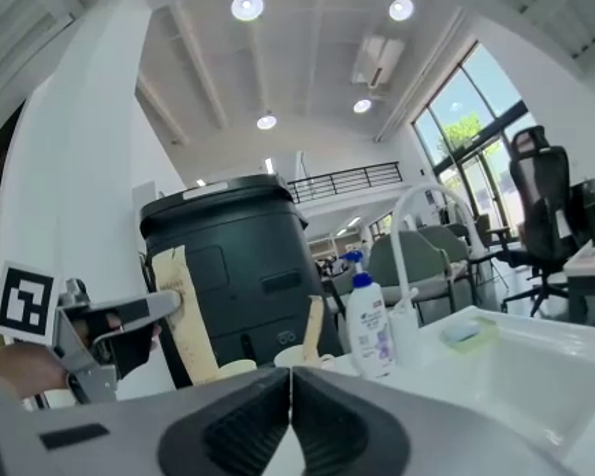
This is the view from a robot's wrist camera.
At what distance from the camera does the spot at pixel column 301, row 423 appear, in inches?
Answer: 3.2
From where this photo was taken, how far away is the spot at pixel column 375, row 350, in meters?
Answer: 0.341
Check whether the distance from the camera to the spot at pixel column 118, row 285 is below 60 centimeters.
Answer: Yep.
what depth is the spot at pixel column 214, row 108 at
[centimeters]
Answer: 447.0
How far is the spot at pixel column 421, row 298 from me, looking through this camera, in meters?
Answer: 1.076
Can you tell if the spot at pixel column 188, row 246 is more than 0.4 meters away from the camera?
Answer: Yep.
